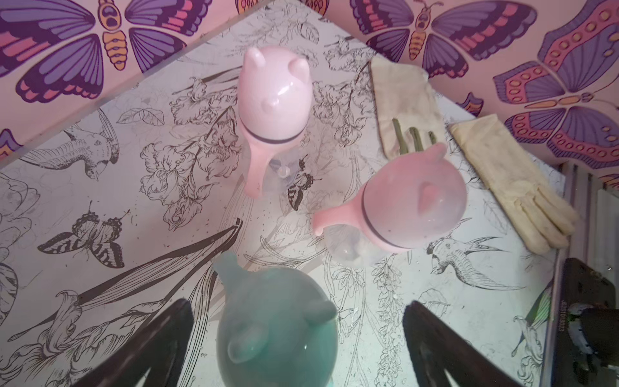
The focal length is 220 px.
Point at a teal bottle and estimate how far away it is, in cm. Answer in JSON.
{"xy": [274, 329], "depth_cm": 9.7}
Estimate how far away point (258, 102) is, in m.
0.170
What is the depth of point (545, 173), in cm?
42.2
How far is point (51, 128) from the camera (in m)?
0.317
